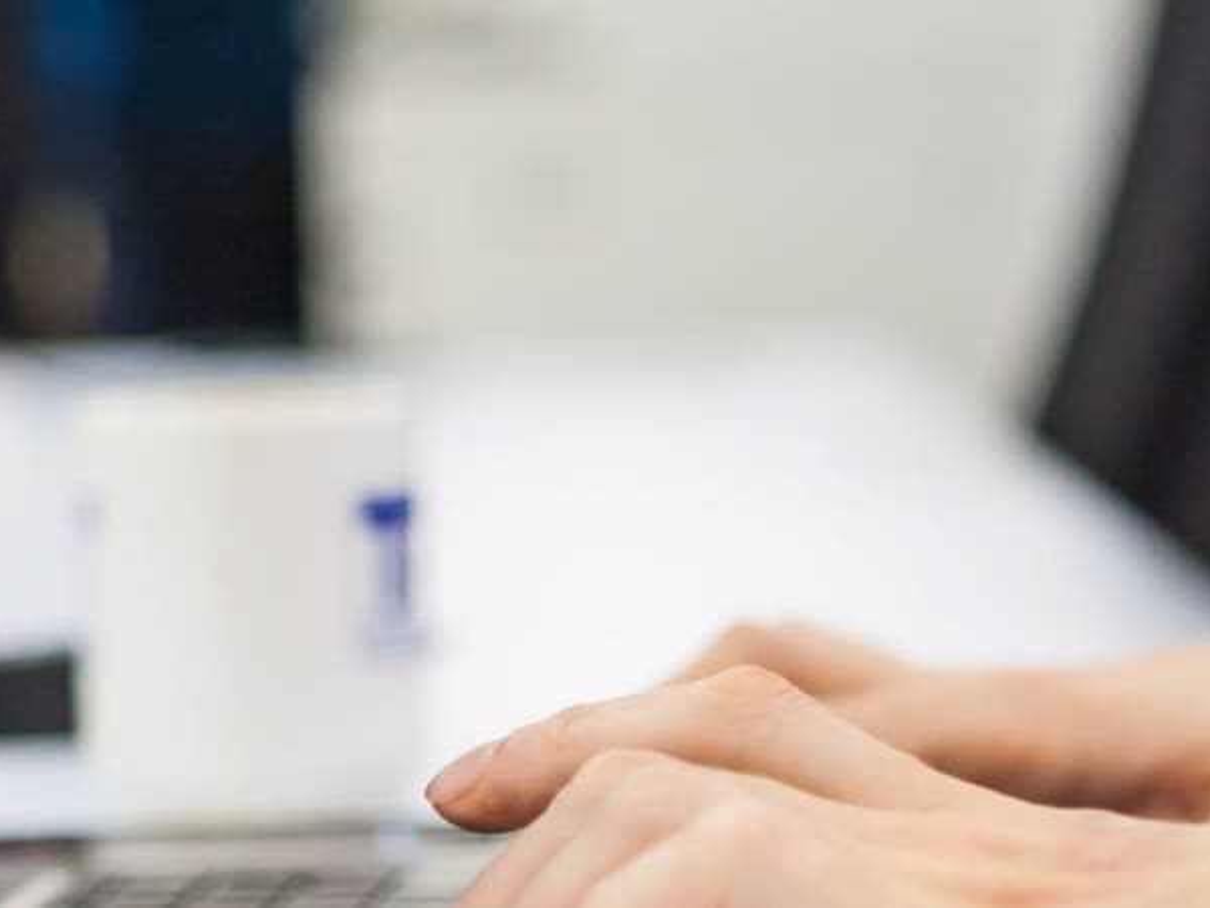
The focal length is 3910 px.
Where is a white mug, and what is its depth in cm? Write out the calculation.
Pixel: (249, 596)
Endpoints: (245, 380), (255, 818)
Span in the image = √((255 − 245)² + (818 − 380)²) = 438 px
True span ≈ 9.5 cm
Distance from the camera = focal length × true span ÷ span in the image = 3910 × 9.5 ÷ 438 = 84.8 cm
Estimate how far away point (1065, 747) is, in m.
0.753
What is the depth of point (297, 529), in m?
0.851
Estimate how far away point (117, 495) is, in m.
0.851
